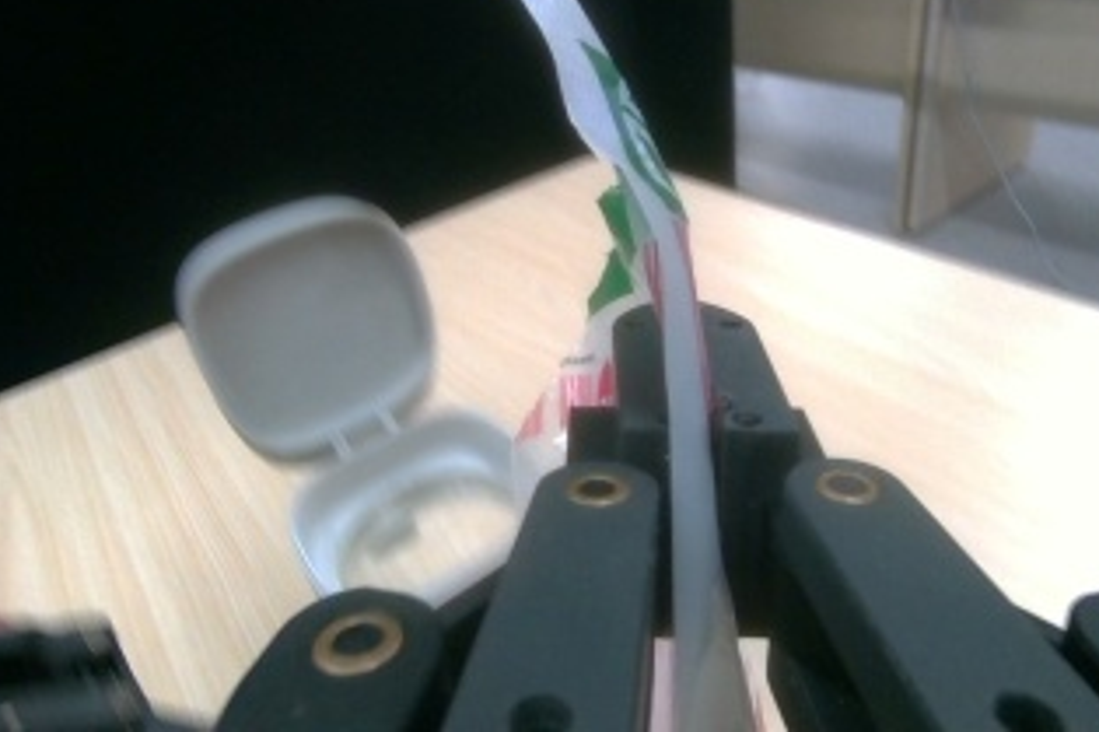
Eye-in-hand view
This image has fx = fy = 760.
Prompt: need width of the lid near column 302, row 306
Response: The real width of the lid near column 302, row 306 is roughly 7.2 centimetres.

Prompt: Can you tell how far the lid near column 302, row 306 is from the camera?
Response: Relative to the camera, the lid near column 302, row 306 sits at a depth of 23.7 centimetres.

